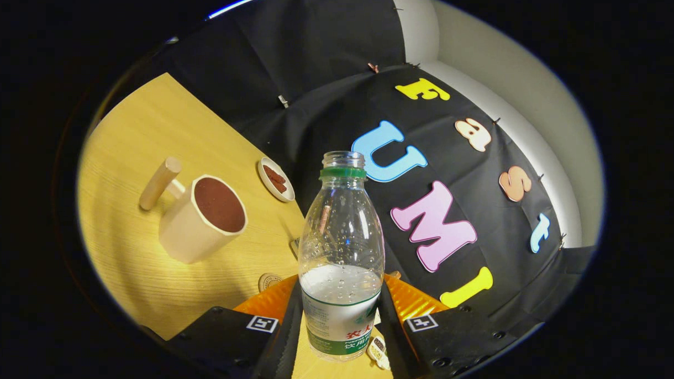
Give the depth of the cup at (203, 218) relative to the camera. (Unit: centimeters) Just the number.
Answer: 13.5
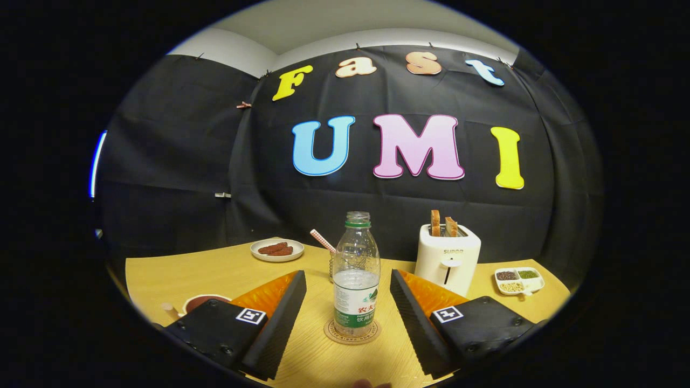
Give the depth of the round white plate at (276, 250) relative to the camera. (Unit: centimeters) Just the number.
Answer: 56.9
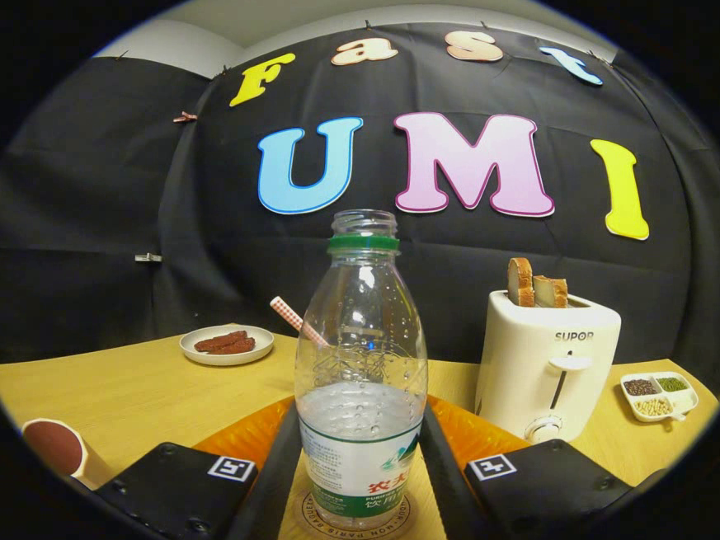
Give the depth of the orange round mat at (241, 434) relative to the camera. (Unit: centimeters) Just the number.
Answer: 8.7
